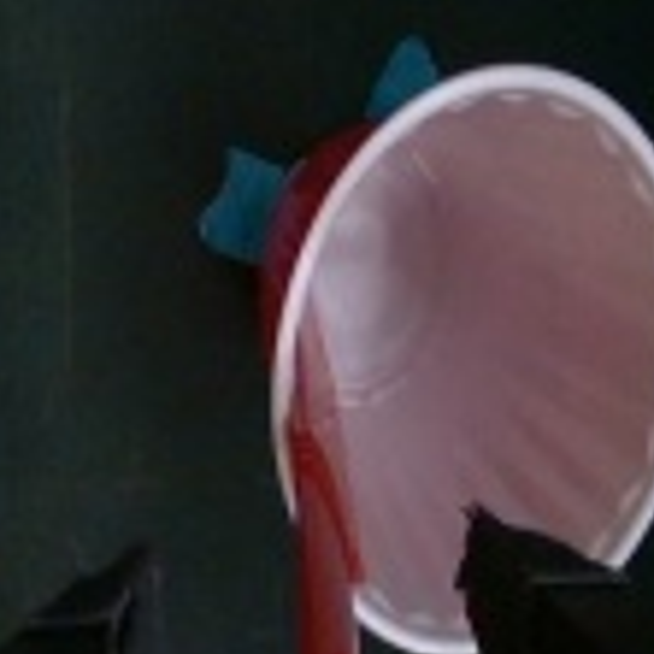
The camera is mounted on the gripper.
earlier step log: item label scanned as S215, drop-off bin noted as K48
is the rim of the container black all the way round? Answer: no, the rim is white.
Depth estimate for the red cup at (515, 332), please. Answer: roughly 288 millimetres
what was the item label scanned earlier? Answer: the item label was S215.
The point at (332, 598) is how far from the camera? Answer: roughly 148 millimetres
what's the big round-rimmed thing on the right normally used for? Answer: it's normally used for holding a drink.
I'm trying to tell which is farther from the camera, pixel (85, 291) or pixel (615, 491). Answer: pixel (85, 291)
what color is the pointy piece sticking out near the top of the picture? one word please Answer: blue
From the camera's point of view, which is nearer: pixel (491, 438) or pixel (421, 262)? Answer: pixel (491, 438)
